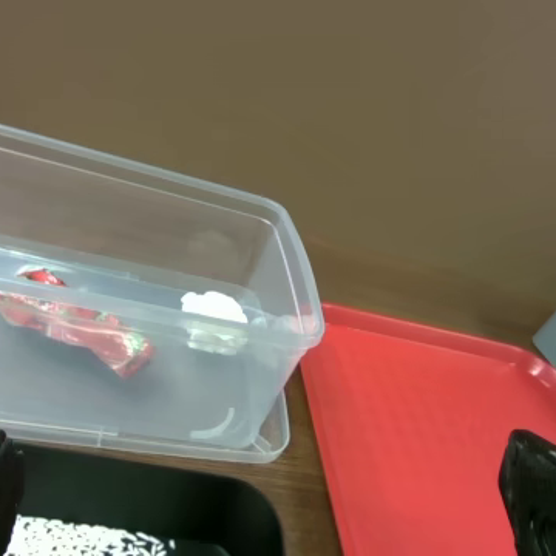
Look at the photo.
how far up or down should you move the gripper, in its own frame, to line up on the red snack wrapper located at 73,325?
Down 5.0 cm.

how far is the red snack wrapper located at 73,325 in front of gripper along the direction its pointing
Roughly 13.0 cm.

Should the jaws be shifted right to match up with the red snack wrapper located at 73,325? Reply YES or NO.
NO.

